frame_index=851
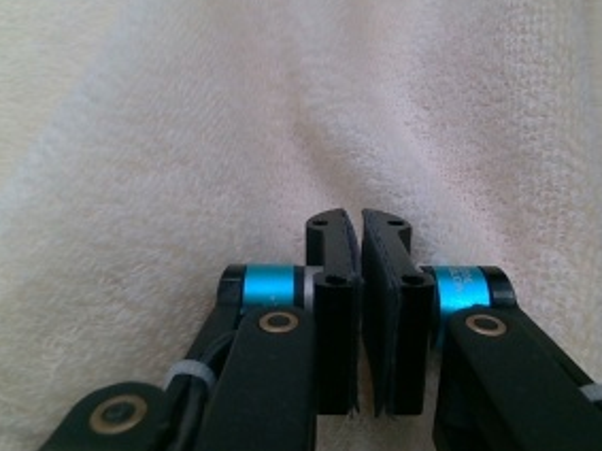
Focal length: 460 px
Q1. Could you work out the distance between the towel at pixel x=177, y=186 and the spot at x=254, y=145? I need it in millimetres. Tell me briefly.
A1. Estimated: 29 mm.

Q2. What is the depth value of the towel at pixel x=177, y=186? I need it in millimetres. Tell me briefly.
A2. Estimated at 117 mm.

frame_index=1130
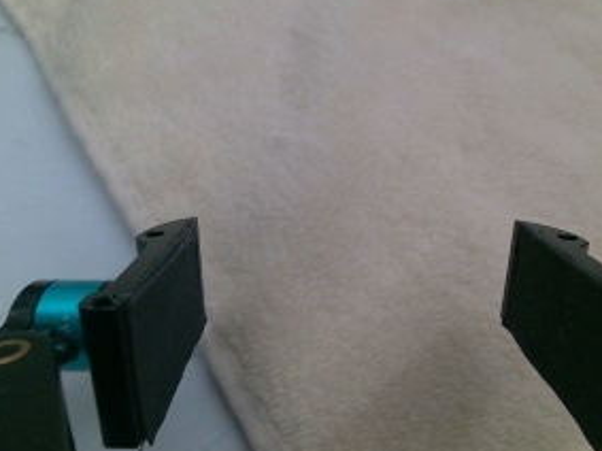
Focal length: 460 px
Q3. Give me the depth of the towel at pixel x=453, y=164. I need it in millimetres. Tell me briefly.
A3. Maybe 145 mm.

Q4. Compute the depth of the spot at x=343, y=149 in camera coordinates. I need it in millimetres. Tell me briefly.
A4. Around 143 mm.

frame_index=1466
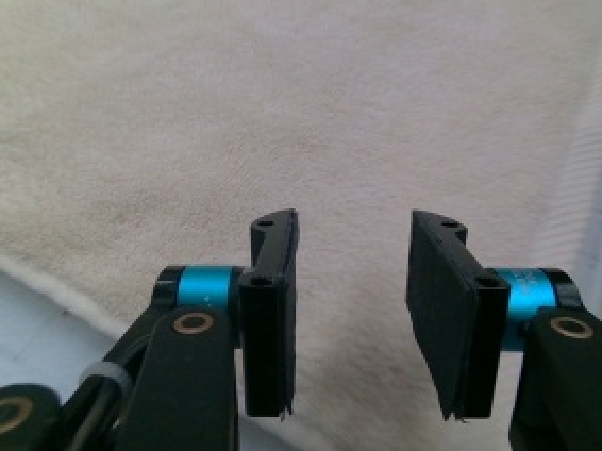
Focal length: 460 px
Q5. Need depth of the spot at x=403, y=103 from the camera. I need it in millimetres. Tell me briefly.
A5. 190 mm, roughly.

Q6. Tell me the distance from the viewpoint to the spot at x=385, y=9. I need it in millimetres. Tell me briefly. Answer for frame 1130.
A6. Looks like 177 mm.

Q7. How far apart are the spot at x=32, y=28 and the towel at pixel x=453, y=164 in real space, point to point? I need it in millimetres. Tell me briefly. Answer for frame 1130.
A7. roughly 145 mm

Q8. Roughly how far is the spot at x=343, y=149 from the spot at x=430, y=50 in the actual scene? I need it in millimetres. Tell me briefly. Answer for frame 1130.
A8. Close to 60 mm.

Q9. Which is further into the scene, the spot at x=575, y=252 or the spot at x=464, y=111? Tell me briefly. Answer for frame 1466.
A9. The spot at x=464, y=111 is deeper.

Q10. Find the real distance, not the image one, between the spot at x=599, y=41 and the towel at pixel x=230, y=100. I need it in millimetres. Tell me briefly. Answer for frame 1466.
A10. Close to 177 mm.

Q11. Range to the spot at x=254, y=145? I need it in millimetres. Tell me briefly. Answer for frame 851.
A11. The camera is 135 mm from the spot at x=254, y=145.

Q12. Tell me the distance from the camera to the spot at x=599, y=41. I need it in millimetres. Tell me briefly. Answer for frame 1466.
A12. It's about 216 mm away.

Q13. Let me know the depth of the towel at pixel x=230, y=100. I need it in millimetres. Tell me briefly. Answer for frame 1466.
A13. Around 188 mm.

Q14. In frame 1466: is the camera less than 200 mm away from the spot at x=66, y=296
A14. yes

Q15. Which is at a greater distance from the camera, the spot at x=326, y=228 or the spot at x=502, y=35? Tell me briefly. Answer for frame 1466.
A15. Farther: the spot at x=502, y=35

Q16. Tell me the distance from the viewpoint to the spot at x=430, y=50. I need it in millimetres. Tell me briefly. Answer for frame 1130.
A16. About 169 mm.

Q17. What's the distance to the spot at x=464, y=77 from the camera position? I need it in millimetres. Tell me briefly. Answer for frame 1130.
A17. Its depth is about 164 mm.

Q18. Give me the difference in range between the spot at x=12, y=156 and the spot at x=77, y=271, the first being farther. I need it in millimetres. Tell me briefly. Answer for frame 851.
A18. The gap is 32 mm.

